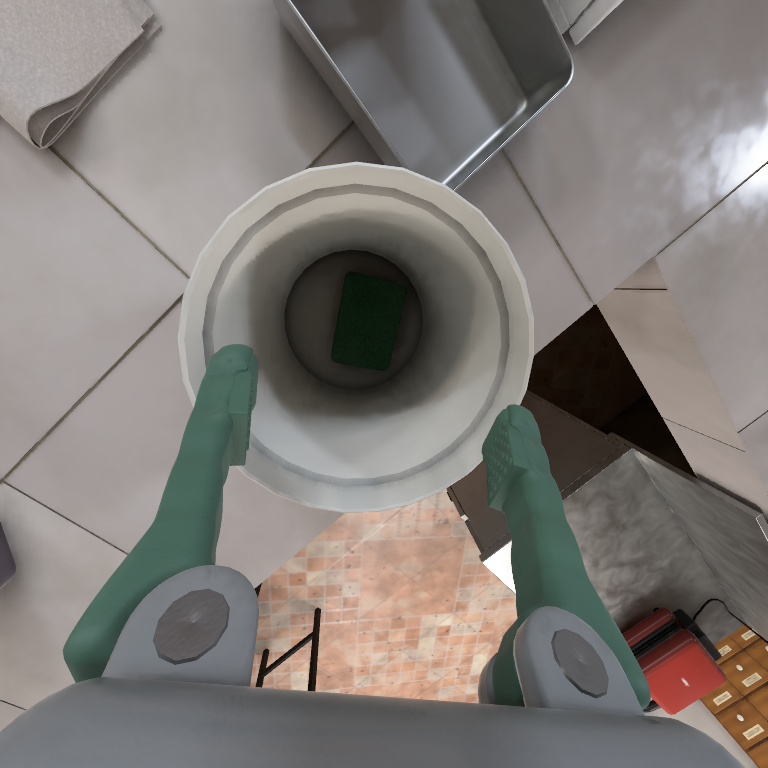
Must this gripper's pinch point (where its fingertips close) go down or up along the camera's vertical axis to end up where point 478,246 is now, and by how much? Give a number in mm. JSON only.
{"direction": "up", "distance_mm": 90}

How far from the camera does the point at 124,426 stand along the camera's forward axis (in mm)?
360

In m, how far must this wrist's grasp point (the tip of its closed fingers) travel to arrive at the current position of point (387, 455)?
0.12

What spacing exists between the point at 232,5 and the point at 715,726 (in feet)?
12.98

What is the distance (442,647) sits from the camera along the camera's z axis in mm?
2119

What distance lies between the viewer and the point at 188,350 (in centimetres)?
15.8

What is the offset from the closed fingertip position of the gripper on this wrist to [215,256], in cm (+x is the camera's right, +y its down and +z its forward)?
(-8.0, -7.1, 1.6)

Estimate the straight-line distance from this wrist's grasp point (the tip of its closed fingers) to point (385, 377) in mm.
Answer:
244

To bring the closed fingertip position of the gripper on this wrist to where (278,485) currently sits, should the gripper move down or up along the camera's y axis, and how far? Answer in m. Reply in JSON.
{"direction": "down", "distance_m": 0.053}

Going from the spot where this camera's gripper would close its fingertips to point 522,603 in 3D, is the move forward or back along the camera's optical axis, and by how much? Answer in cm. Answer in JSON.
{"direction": "back", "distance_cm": 5.8}

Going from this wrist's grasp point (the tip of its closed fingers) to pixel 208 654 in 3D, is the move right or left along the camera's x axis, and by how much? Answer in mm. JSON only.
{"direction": "left", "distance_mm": 22}

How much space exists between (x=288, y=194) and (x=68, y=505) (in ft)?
1.56

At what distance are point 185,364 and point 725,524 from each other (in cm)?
105.9

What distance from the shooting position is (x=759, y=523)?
57.6 centimetres

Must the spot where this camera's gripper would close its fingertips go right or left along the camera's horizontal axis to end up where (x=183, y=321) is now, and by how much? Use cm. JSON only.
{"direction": "left", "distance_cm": 9.4}

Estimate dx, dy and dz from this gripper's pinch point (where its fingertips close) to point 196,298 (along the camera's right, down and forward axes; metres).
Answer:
(-0.091, -0.051, 0.019)

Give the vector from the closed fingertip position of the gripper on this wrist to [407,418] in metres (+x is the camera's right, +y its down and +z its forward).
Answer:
(0.024, 0.023, 0.151)

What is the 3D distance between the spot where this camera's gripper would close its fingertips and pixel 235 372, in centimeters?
5.8

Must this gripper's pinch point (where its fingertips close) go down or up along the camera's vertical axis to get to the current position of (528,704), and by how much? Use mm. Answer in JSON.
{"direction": "down", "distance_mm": 44}

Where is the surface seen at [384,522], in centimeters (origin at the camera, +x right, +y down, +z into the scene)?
(0.3, 77.7, 174.8)
